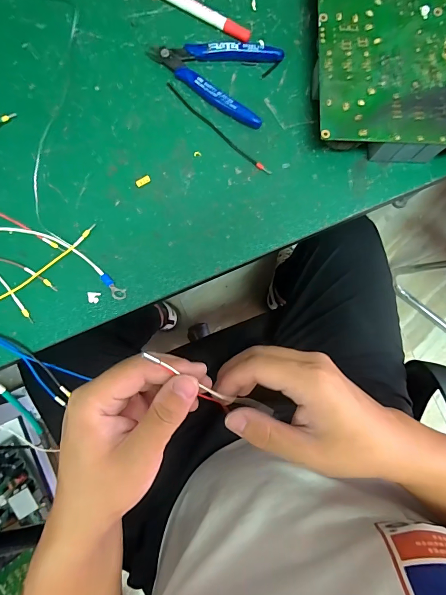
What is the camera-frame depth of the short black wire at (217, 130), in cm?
31.4
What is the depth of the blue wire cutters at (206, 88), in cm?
31.4
